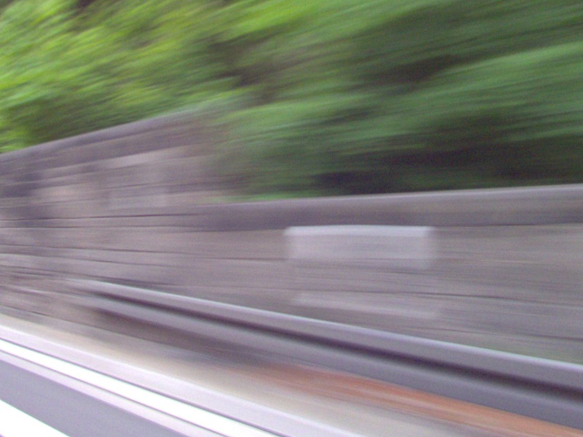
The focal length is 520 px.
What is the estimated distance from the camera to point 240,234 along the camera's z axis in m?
4.90

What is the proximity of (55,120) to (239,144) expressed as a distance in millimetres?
6873

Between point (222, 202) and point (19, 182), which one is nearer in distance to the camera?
point (222, 202)

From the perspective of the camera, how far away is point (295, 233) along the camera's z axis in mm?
4689

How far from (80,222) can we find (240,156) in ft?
8.27

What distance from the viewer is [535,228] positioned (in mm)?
3958

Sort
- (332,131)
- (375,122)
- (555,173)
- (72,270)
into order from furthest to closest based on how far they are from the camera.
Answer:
1. (332,131)
2. (555,173)
3. (72,270)
4. (375,122)

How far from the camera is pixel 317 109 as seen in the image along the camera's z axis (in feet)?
21.8

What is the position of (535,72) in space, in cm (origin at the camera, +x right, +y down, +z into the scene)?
(242, -142, 544)

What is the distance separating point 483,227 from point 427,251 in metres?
0.44

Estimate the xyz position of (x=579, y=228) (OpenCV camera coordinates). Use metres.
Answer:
(2.01, 0.06, 3.87)

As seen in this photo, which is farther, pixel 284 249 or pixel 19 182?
pixel 19 182

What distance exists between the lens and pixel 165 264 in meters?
5.32

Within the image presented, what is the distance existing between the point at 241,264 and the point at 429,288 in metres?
1.69

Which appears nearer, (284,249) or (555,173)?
(284,249)

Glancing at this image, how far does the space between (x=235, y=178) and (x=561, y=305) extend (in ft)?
9.71

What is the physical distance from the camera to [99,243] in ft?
20.0

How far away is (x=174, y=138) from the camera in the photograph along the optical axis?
17.5ft

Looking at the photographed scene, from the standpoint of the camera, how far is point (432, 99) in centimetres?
625

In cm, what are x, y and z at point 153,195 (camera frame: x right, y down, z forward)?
(-148, -24, 545)

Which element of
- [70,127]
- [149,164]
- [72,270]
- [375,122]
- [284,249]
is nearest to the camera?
[284,249]

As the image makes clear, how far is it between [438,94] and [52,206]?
5218 millimetres

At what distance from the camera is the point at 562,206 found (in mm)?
3928
